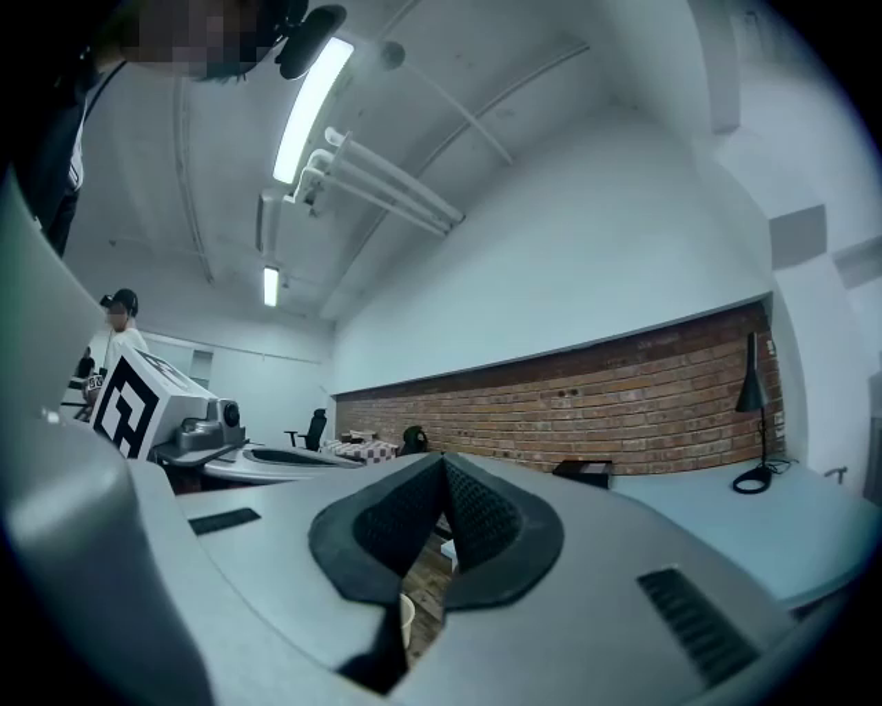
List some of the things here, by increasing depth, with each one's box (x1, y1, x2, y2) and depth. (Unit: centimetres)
white ceiling pipe: [325, 127, 464, 223]; 138.8 cm
black backpack: [398, 426, 427, 456]; 151.6 cm
checkered cloth: [321, 440, 398, 463]; 190.4 cm
fluorescent ceiling light: [263, 266, 278, 307]; 226.9 cm
black office chair: [285, 410, 327, 451]; 304.1 cm

